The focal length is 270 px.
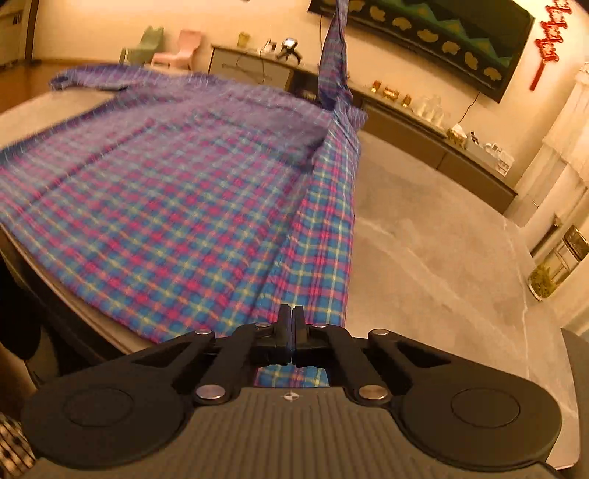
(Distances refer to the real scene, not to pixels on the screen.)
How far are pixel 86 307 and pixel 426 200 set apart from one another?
0.434 meters

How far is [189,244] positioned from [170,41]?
2347 mm

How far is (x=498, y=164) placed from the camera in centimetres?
130.9

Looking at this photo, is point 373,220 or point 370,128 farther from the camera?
point 370,128

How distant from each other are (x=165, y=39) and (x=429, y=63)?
198.4 cm

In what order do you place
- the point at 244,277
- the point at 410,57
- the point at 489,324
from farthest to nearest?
the point at 410,57
the point at 489,324
the point at 244,277

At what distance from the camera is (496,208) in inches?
50.90

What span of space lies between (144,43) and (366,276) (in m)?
2.508

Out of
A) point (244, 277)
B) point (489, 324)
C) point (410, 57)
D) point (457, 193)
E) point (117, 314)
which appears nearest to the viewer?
point (117, 314)

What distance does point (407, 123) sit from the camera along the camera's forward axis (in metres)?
1.275

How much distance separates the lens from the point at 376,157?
0.450 m

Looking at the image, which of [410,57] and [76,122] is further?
[410,57]

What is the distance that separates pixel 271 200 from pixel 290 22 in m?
1.775

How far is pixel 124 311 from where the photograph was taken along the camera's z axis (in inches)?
5.51

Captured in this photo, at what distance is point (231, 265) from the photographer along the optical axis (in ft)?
0.627

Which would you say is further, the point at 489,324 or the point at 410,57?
the point at 410,57

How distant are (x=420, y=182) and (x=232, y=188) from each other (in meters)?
0.339

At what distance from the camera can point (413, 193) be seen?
15.30 inches

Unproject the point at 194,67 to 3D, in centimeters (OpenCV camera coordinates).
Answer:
(-77.4, -140.4, 167.0)

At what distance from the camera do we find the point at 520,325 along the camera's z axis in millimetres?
244

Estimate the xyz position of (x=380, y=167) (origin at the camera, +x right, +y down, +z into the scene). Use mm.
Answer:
(138, -134, 417)

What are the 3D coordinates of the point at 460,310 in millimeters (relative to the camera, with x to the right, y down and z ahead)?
(163, 60, 232)

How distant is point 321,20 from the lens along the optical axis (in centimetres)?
126.3
